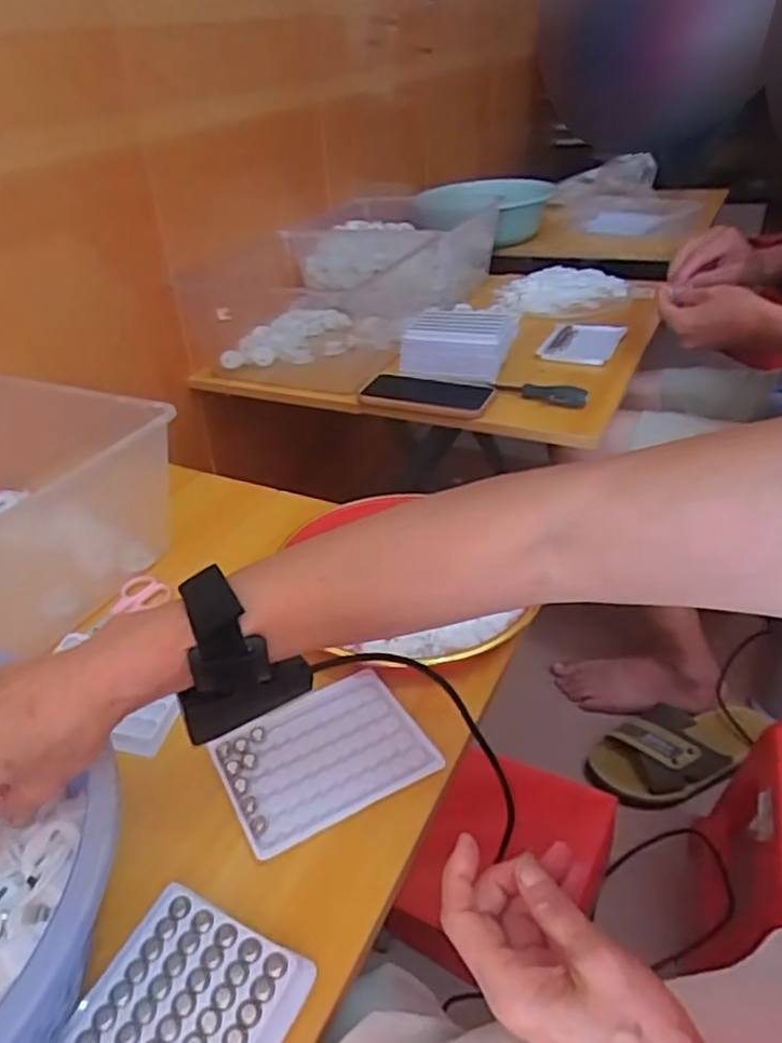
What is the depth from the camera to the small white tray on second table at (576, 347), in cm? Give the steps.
Edges: (536, 352), (626, 327)
Actual size across the line of sight ≈ 13.5 cm
Apparent size = sqrt((626 - 536)^2 + (352 - 327)^2) = 93 px
Focal length ≈ 690 px
Distance from the camera = focal length * actual size / apparent size = 690 * 13.5 / 93 = 100.2 cm
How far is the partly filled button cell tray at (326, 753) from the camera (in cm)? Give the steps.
Edges: (232, 806), (410, 715)
Actual size across the line of sight ≈ 13.2 cm
Apparent size = sqrt((410 - 232)^2 + (806 - 715)^2) = 200 px
Distance from the camera = focal length * actual size / apparent size = 690 * 13.2 / 200 = 45.5 cm
